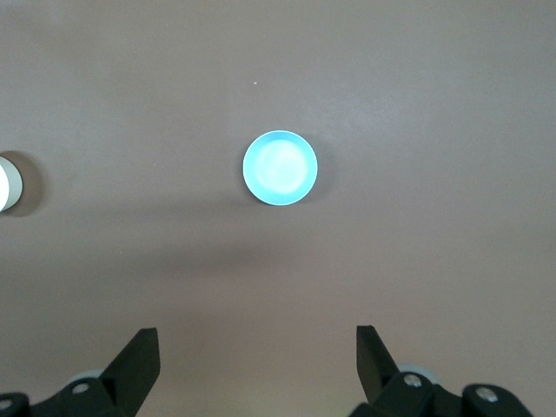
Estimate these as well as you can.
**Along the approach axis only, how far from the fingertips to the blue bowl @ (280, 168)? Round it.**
42cm

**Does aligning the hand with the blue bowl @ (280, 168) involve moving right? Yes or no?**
yes

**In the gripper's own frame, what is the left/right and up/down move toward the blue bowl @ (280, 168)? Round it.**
right: 1cm and up: 8cm

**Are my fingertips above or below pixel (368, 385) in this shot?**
above

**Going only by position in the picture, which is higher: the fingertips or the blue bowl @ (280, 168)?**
the blue bowl @ (280, 168)

